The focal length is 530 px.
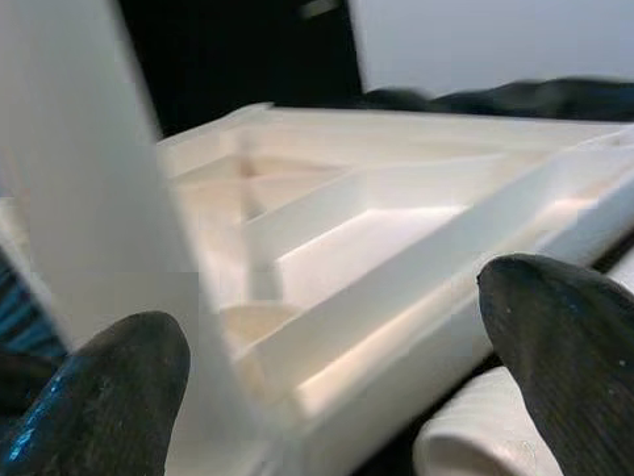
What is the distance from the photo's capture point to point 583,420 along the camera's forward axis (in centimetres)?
7.3

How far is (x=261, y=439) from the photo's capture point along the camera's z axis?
134 mm

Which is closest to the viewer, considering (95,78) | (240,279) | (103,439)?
(103,439)

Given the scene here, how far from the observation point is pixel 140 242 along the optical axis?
0.343 ft

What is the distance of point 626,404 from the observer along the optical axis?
0.065 m

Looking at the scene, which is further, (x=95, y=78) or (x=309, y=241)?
(x=309, y=241)

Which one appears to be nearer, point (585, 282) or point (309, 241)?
point (585, 282)

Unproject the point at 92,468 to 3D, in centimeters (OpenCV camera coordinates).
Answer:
(-2.7, 2.7, 6.1)

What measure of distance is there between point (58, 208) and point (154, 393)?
4.2 cm

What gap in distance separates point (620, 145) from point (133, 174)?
0.886 feet

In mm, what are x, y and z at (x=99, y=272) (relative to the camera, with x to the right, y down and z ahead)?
(-44, 7, 105)

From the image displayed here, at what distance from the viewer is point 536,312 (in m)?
0.084

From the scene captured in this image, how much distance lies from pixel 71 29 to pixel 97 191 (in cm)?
2.9

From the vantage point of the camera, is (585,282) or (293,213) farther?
(293,213)

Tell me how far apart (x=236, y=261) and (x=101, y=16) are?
237 mm

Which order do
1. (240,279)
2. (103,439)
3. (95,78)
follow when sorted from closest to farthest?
(103,439) → (95,78) → (240,279)

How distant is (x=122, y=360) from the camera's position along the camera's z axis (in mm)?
75

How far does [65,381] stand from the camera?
0.068m

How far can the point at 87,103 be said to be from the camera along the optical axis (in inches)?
3.67

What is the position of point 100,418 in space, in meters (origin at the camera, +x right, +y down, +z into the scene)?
(-0.027, 0.023, 0.065)

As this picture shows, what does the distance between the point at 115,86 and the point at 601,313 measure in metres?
0.088

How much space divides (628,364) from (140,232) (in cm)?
8.3

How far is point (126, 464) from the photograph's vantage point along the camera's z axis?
6.9 cm
